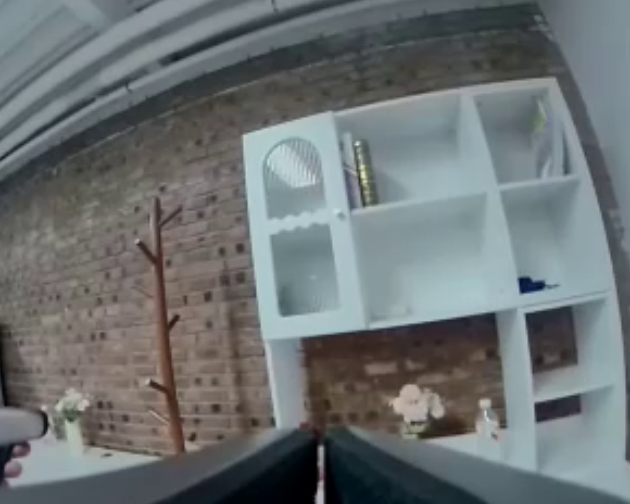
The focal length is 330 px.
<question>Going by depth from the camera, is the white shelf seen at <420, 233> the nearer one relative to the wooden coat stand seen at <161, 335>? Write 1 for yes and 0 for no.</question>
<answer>0</answer>
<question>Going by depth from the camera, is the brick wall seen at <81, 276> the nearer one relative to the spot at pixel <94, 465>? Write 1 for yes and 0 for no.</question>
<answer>0</answer>
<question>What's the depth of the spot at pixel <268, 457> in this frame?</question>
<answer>about 8.6 centimetres</answer>
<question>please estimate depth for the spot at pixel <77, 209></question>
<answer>about 163.1 centimetres</answer>
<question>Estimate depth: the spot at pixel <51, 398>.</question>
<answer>about 152.0 centimetres</answer>
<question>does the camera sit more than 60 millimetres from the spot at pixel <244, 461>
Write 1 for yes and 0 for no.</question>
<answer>1</answer>
